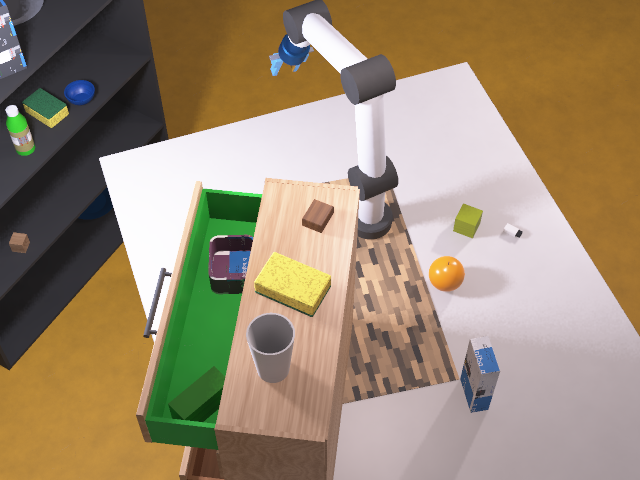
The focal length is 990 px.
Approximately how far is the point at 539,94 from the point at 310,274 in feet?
7.181

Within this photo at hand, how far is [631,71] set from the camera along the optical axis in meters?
3.717

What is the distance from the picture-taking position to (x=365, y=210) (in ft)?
7.618

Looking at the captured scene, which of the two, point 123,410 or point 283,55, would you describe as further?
point 123,410

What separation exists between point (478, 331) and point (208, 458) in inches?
27.02

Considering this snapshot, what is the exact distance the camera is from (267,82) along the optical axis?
368.2 cm

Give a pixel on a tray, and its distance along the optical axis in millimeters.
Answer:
(229,263), 1894 millimeters

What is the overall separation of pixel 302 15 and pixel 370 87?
13.27 inches

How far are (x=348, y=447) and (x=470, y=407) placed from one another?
27.3 centimetres

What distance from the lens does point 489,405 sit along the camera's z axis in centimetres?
210.0

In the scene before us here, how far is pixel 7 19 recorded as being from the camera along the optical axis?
233.3cm

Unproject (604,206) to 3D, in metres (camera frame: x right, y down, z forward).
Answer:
(0.957, -0.113, 3.345)

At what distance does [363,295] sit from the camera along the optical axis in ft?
7.493

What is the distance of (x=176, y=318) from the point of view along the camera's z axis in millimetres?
1743

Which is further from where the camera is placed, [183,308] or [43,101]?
[43,101]

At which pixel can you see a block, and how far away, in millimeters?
(199, 398), 1666 millimeters

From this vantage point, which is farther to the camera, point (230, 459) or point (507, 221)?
point (507, 221)

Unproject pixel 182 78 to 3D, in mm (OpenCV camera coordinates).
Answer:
(-511, -600, 3693)

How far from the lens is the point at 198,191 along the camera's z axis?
1.869 m
